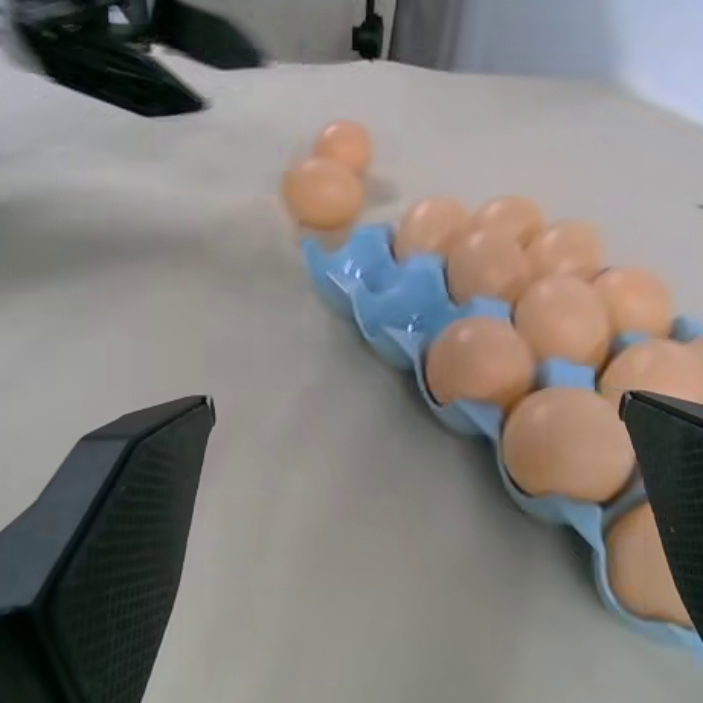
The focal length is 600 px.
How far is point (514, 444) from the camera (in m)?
0.193
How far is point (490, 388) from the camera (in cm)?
21.9
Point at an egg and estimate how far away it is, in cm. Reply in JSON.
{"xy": [568, 446], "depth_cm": 18.7}
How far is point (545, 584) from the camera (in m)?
0.203
